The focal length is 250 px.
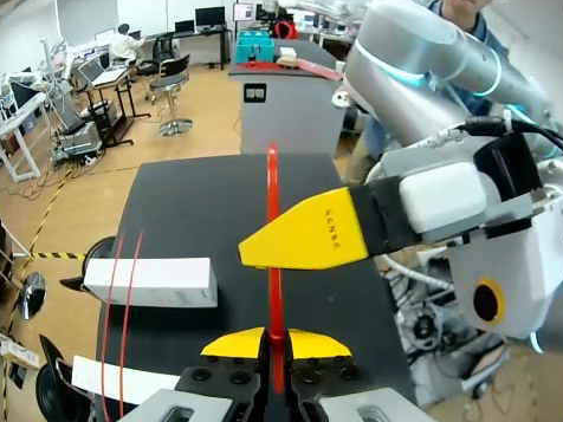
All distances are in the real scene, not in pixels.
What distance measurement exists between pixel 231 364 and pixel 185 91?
382.1cm

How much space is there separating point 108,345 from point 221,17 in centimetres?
452.0

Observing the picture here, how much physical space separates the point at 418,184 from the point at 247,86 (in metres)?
1.75

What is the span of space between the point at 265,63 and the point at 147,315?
1777mm

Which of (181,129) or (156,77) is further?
(156,77)

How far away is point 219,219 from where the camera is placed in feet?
2.17

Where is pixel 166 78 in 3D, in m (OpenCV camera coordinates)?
(-1.042, -1.221, 1.881)

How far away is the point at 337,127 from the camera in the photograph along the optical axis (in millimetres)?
1861

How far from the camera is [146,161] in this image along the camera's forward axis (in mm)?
2039

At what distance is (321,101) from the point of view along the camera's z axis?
66.81 inches

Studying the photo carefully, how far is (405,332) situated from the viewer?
3.461 feet

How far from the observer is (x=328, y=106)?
173.6cm

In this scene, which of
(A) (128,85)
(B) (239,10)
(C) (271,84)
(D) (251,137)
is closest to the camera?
(C) (271,84)

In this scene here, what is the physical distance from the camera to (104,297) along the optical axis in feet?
1.38

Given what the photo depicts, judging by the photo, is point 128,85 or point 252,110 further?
point 128,85

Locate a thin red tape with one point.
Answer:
(274, 193)

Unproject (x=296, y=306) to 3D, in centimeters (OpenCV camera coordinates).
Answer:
(3.2, 20.8, 51.7)

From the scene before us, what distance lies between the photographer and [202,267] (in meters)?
0.44
